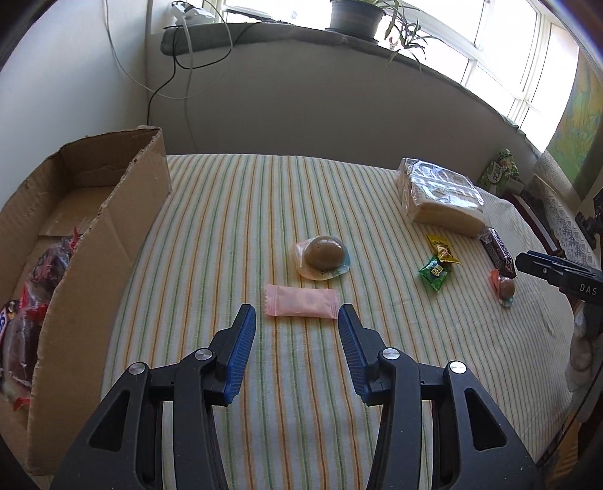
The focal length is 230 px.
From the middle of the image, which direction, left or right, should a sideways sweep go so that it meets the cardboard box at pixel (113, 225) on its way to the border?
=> left
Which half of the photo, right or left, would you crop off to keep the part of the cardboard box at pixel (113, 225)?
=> right
